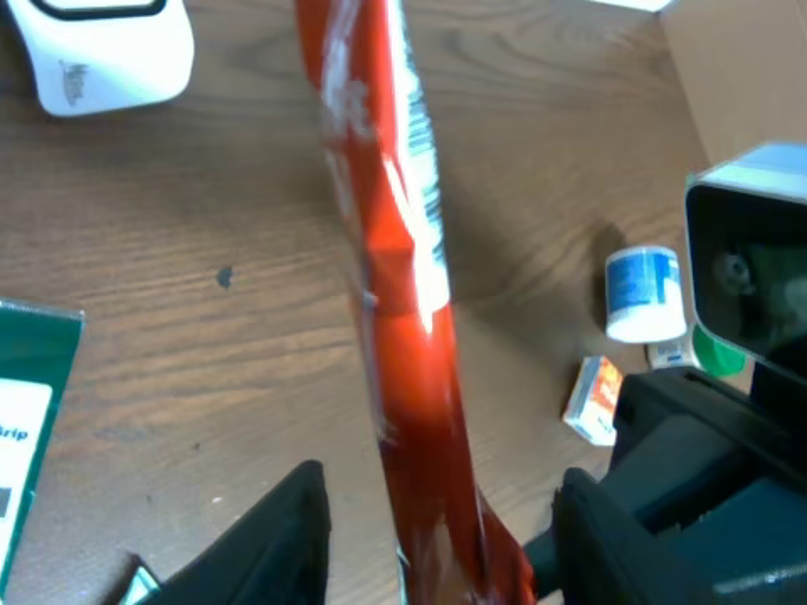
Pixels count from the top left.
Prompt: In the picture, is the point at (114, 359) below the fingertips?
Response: No.

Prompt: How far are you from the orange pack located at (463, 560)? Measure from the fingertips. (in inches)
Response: 0.5 in.

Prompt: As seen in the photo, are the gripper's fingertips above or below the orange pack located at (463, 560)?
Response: Above.

